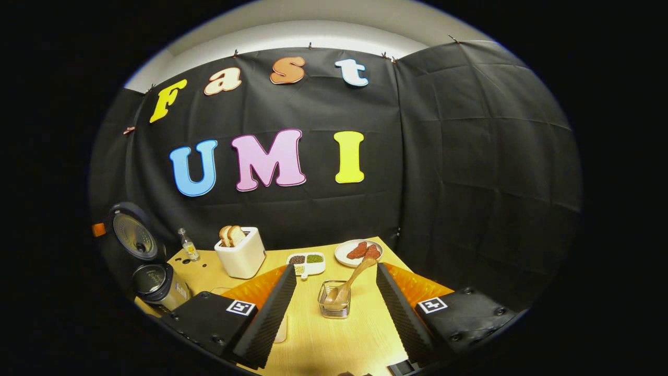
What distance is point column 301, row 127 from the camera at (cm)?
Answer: 79.0 cm.
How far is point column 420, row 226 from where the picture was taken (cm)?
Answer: 90.6 cm.
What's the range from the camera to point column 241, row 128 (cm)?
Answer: 69.0 cm.
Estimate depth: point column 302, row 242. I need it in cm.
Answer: 86.5 cm.
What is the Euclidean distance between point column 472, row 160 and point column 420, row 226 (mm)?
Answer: 535 mm.
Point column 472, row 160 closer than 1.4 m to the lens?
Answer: Yes.
